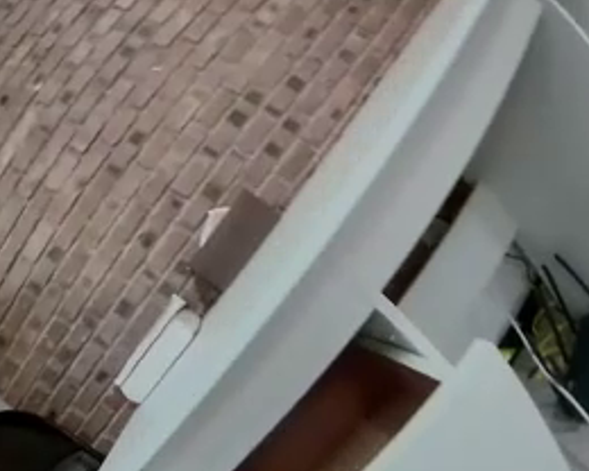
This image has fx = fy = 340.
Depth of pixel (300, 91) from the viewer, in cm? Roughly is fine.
Roughly 97 centimeters.

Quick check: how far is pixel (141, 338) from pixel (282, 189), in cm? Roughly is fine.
51 centimeters

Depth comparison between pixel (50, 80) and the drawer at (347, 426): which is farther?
I'd go with pixel (50, 80).

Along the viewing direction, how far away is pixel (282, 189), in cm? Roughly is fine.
Around 91 centimeters.

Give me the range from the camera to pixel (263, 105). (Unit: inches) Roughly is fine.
Its depth is about 37 inches.

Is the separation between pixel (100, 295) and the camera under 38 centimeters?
No.

